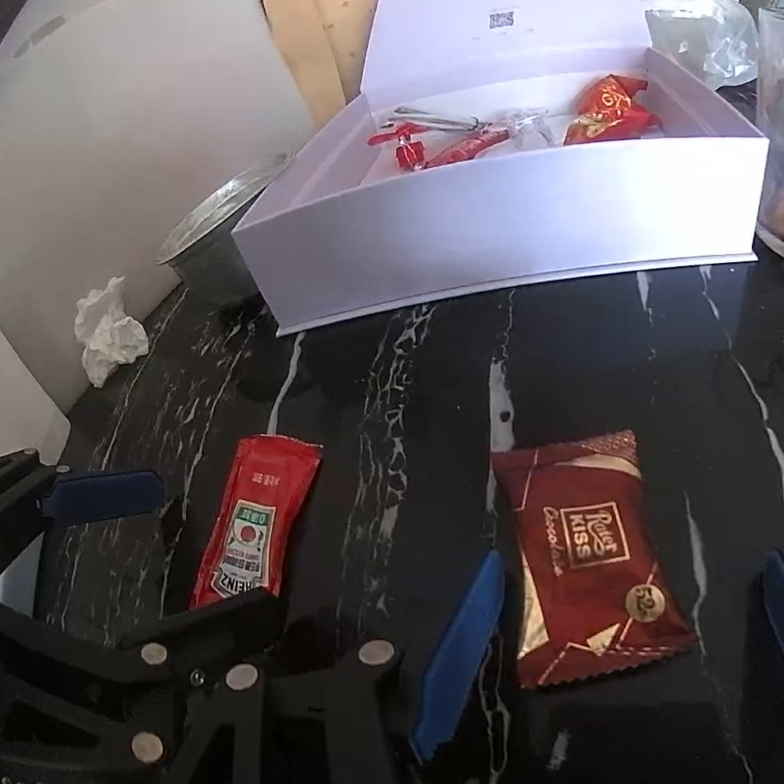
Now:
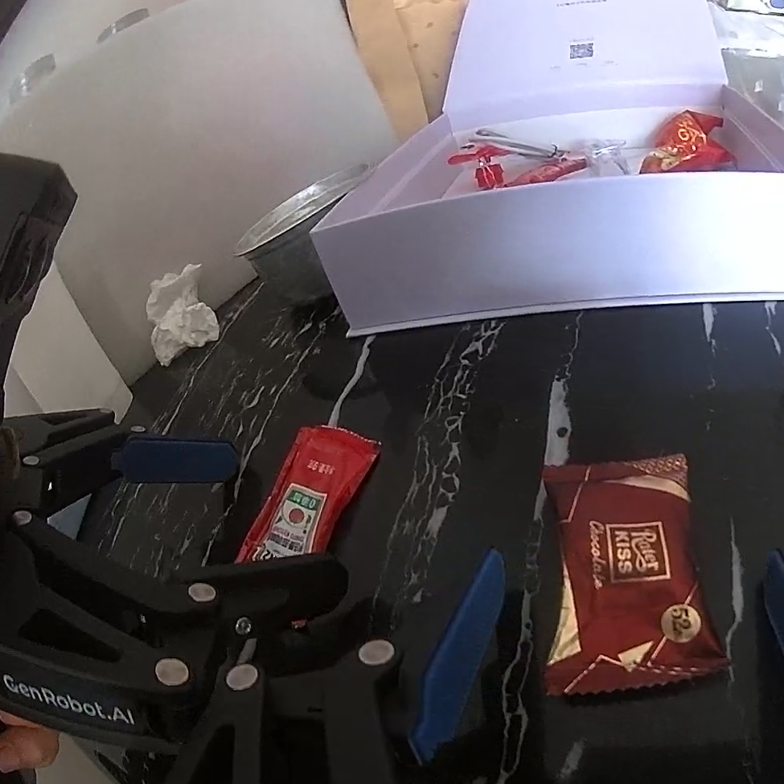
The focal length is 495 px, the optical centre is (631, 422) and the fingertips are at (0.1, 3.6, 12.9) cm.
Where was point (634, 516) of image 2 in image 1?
[587, 498]
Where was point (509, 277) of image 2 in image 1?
[438, 260]
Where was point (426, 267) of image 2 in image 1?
[352, 256]
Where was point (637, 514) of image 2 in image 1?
[590, 495]
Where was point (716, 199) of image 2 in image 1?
[647, 166]
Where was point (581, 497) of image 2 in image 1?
[532, 483]
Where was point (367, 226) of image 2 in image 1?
[290, 220]
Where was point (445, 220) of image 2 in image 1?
[370, 207]
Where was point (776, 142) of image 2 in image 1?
[706, 105]
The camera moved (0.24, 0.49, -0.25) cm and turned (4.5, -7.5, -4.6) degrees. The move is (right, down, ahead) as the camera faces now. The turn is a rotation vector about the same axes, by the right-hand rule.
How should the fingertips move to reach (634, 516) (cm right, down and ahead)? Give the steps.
In image 1: (587, 498)
Lens distortion: small
Corrected for the turn = (587, 498) rotated by (-4.5, 7.5, 4.6) degrees = (644, 537)
Shift in y = 537 - 516 = 21 px
Pixels from centre = 537 - 422 = 115 px
Depth = (focal length * move down - pixels from centre * move ahead) / shift = (495 * 0.49 - 115 * (-0.25)) / 21 = (242.55 - (-28.75)) / 21 = 271.3 / 21 = 12.9 cm
Right of the camera = (x - centre x) * depth / focal length = (634 - 631) * 12.9 / 495 = 0.1 cm
Down from the camera = (y - centre y) * depth / focal length = (516 - 422) * 12.9 / 495 = 2.4 cm
Offset = (right, down, depth) - fingertips = (0.1, 2.4, 12.9) - (0.1, 3.6, 12.9) = (0.0, -1.2, 0.0) cm
Between the fingers? maybe
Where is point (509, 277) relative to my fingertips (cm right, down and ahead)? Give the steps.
In image 1: (438, 260)
Lens distortion: too large to triangulate
Estimated depth ~ 19.5 cm
Right of the camera ~ -5.1 cm
Down from the camera ~ -6.0 cm
Offset = (right, down, depth) - fingertips = (-5.1, -6.0, 19.5) - (0.1, 3.6, 12.9) = (-5.2, -9.6, 6.6) cm
Between the fingers? no
